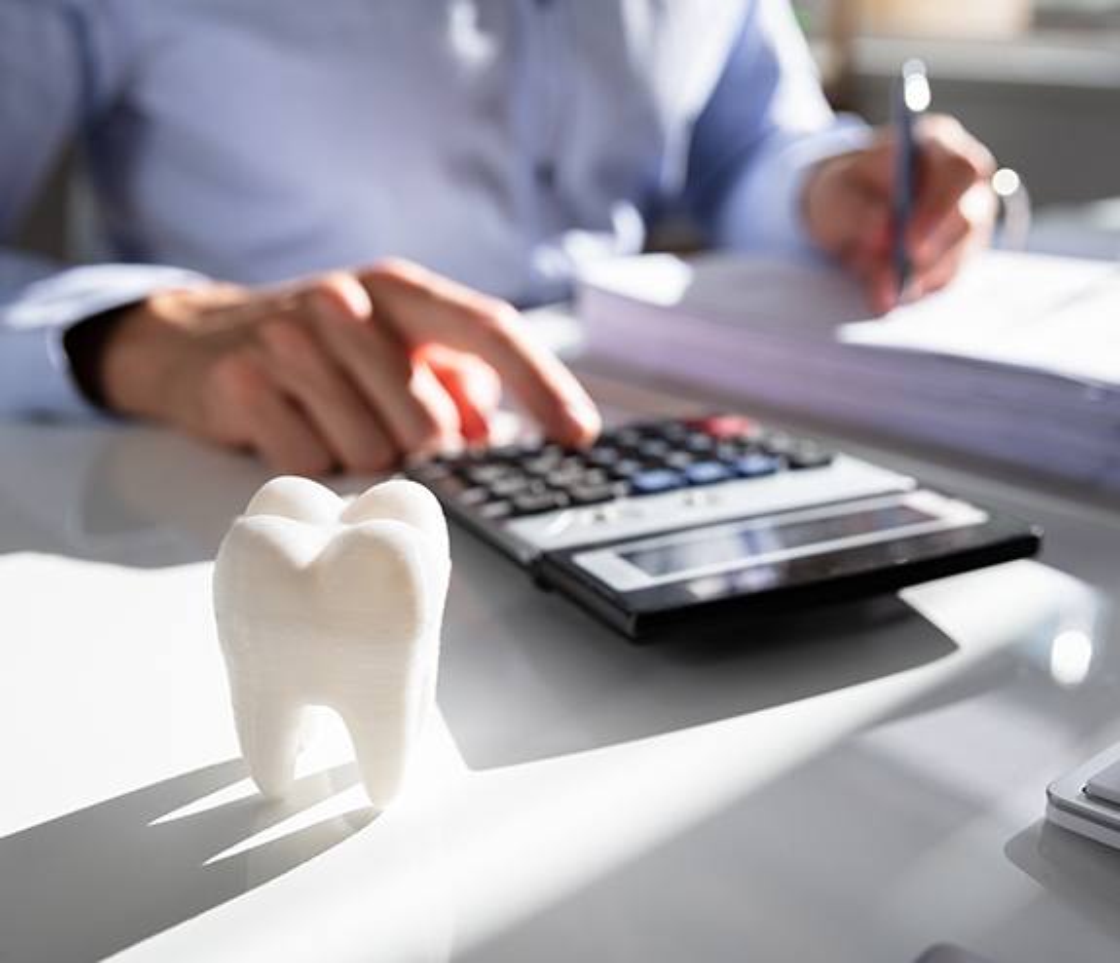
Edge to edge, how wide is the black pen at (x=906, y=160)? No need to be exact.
Approx. 1 centimetre
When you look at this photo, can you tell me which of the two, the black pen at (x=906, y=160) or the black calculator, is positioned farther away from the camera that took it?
The black pen
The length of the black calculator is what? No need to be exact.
Approx. 20 centimetres
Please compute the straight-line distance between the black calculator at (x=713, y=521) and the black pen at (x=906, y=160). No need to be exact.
Approx. 30 centimetres
